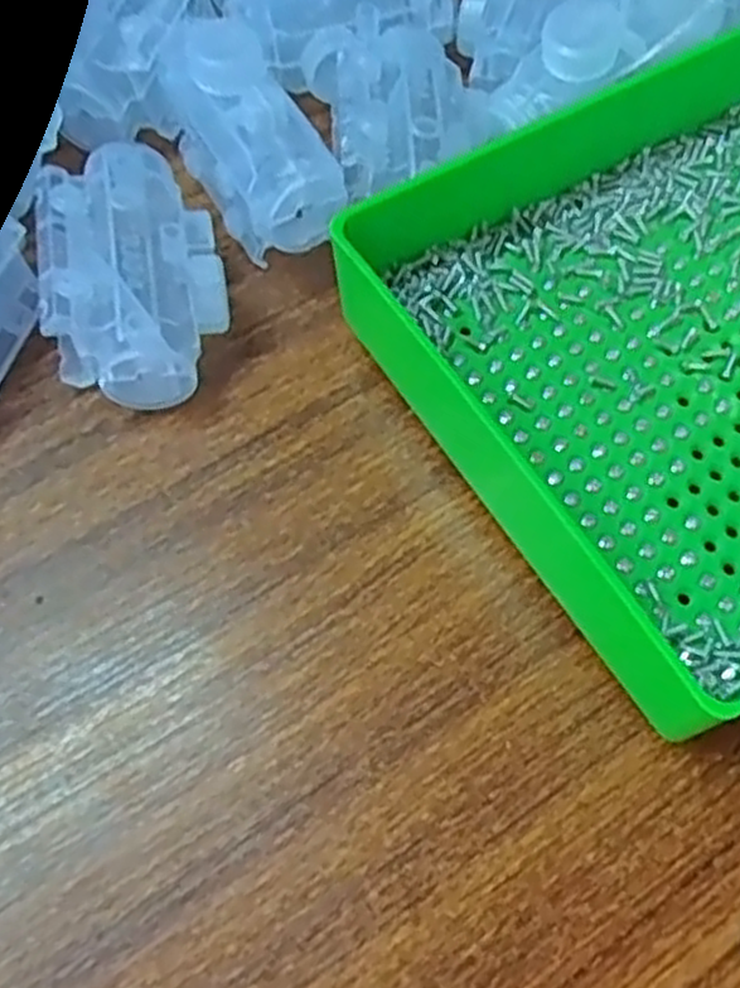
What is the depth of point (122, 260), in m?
0.220
